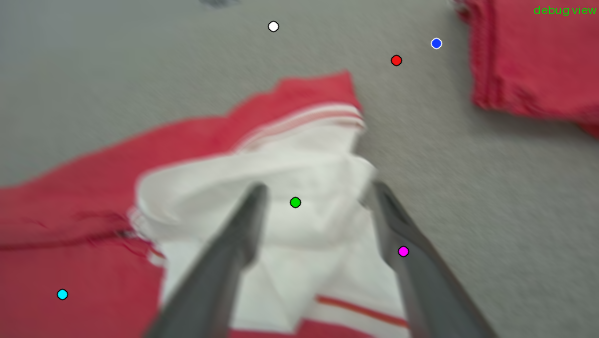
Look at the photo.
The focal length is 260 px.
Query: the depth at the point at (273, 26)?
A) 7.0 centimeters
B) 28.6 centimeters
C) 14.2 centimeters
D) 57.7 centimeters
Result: B
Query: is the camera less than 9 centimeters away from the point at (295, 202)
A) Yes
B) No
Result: B
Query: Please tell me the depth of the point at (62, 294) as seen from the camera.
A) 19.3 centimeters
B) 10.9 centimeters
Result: A
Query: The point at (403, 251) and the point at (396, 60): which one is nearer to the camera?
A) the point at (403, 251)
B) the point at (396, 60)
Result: A
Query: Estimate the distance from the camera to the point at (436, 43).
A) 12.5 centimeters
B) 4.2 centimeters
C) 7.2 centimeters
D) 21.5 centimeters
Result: D
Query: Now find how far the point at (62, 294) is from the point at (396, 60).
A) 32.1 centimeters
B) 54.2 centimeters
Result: A
